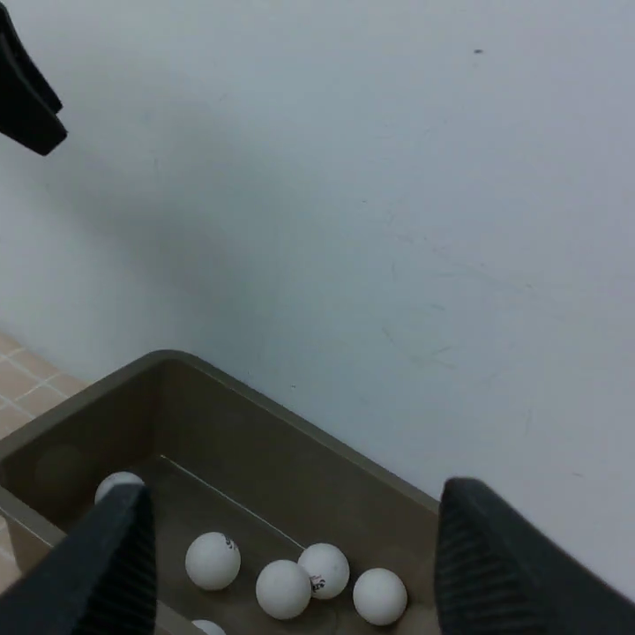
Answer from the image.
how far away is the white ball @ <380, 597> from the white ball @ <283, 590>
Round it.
3 inches
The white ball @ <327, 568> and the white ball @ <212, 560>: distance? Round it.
3 inches
